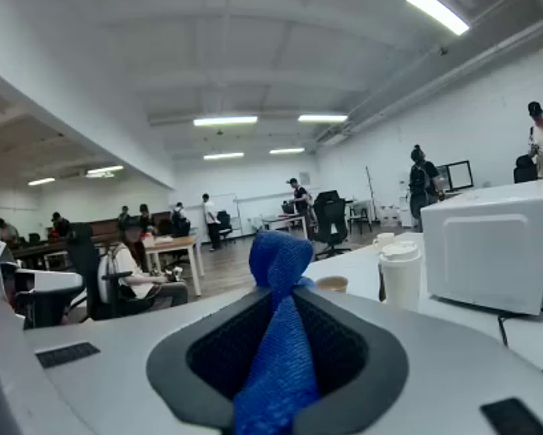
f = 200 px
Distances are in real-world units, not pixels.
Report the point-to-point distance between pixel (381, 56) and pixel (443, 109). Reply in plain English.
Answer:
Pixel (381, 56) and pixel (443, 109) are 162 centimeters apart.
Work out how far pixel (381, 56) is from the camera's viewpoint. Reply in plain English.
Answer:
The camera sees pixel (381, 56) at a depth of 283 centimeters.
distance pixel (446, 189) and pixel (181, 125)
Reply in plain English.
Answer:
The distance of pixel (446, 189) from pixel (181, 125) is about 581 centimeters.
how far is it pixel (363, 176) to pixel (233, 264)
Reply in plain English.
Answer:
The real-world distance between pixel (363, 176) and pixel (233, 264) is approximately 408 centimeters.
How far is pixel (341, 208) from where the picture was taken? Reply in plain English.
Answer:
In camera coordinates, pixel (341, 208) has a depth of 295 centimeters.
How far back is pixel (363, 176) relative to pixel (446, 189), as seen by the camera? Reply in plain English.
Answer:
Measured from the camera, pixel (363, 176) sits behind pixel (446, 189) by 252 centimeters.
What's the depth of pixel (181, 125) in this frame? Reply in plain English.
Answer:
The camera depth at pixel (181, 125) is 448 centimeters.
